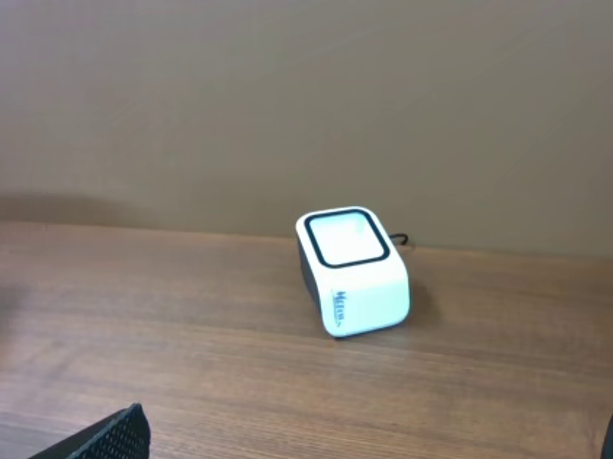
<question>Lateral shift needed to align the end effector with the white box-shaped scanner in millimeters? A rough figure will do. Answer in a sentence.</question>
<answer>The left/right displacement of the white box-shaped scanner relative to the tool tip is 23mm to the left.</answer>
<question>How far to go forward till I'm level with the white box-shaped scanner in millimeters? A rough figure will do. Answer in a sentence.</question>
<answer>The forward offset of the white box-shaped scanner from the gripper's fingertips along the gripper's pointing direction is 330mm.</answer>
